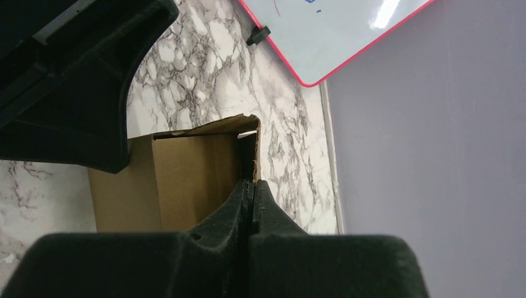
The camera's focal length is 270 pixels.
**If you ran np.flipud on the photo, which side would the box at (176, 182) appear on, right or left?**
left

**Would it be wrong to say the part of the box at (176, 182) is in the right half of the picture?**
yes

